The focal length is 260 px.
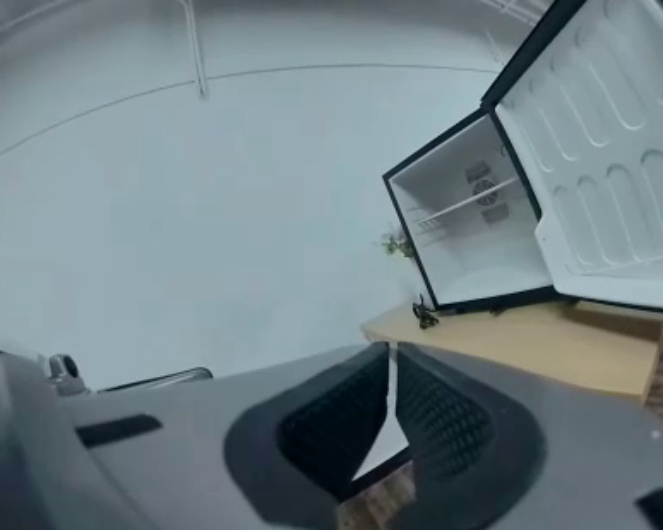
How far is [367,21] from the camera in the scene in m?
1.413

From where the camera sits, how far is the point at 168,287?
1.081 metres

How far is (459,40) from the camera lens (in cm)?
163.5

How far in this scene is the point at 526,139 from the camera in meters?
0.342

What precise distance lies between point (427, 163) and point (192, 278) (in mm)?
1033

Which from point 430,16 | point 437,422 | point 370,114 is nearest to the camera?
point 437,422

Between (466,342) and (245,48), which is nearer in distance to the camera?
(466,342)

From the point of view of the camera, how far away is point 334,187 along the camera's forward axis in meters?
1.250

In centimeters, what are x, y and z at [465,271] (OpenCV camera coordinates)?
(45.9, 3.5, 82.4)

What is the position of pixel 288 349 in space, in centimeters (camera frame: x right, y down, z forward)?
(-19.2, 36.7, 115.7)

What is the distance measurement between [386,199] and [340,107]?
604 millimetres

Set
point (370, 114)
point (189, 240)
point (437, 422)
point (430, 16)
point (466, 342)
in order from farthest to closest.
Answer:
point (430, 16), point (370, 114), point (189, 240), point (466, 342), point (437, 422)

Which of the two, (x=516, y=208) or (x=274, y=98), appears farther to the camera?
(x=274, y=98)

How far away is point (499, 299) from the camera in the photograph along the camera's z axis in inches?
22.75

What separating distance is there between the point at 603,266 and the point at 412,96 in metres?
1.614

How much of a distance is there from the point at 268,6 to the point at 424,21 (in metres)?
1.359

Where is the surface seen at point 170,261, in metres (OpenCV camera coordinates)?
(-0.698, 0.003, 1.089)

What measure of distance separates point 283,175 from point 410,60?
133.0cm

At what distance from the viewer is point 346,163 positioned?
4.184ft

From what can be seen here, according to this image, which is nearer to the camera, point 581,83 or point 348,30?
point 581,83

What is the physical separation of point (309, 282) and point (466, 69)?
215.2 cm

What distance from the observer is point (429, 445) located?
3.32 inches

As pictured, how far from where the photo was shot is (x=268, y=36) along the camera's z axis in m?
1.230
